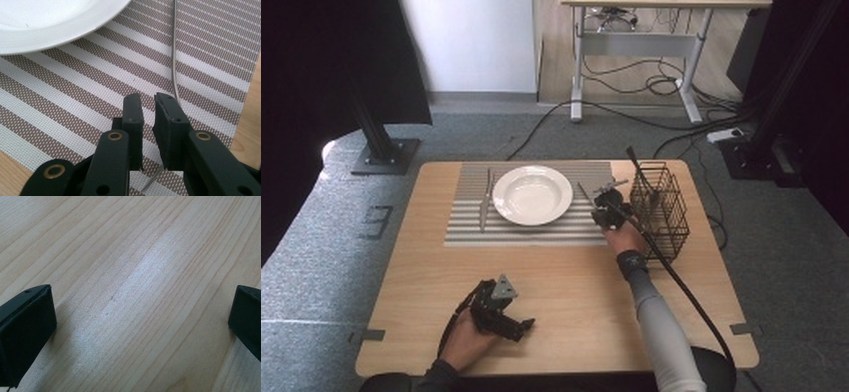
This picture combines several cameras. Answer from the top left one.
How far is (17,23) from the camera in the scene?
0.547ft

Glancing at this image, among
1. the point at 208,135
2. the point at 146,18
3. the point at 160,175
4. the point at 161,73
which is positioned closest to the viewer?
the point at 208,135

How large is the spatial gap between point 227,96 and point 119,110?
0.095m

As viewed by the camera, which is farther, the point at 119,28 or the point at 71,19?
the point at 119,28

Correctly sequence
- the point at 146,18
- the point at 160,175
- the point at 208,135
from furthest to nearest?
the point at 146,18 → the point at 160,175 → the point at 208,135

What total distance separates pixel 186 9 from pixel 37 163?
205mm

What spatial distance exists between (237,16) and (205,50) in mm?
65

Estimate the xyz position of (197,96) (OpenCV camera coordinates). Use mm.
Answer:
(58, -1, 153)

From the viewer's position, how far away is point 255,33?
0.602ft

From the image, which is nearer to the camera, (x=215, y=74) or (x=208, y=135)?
(x=208, y=135)

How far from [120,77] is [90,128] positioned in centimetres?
5.1

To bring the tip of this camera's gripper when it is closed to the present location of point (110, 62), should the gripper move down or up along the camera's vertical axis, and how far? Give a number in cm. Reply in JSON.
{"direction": "up", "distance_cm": 4.1}

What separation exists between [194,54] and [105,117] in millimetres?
104

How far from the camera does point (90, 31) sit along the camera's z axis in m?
0.131

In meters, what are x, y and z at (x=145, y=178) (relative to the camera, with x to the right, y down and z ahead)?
(0.011, 0.058, 0.126)

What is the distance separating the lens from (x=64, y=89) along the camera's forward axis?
0.151 meters

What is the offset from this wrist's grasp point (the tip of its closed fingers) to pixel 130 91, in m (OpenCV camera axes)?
(-0.009, -0.014, 0.040)

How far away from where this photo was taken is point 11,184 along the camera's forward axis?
12.2cm

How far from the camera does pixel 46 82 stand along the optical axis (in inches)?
6.04

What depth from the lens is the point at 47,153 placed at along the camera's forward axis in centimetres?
13.0

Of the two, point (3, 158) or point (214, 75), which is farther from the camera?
point (214, 75)

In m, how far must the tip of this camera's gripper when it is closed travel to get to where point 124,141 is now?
0.045

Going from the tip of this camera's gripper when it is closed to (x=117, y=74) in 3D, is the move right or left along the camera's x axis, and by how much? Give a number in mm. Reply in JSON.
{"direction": "left", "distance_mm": 21}

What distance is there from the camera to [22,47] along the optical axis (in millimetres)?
123

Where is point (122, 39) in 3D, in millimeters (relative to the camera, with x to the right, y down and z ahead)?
(-8, -57, 174)

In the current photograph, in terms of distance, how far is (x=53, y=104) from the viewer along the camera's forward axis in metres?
0.146

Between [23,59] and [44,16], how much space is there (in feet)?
0.161
